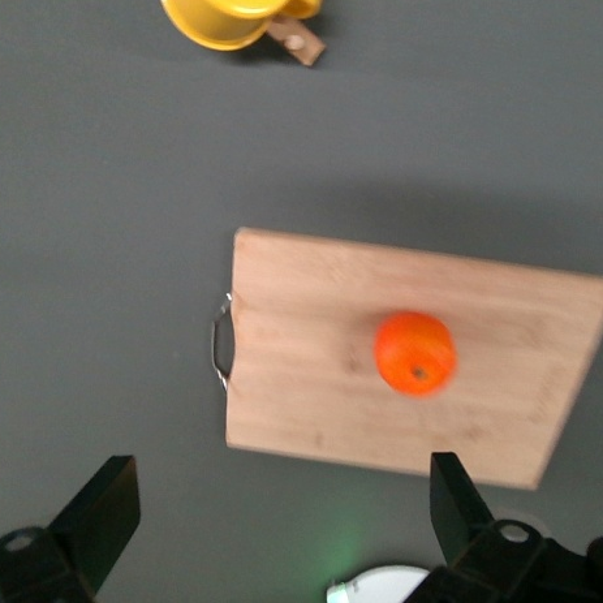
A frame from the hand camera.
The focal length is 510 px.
### Is the orange less than 40cm from where the fingers end?
yes

### Is the board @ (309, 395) less than 20cm from where the fingers end?
no

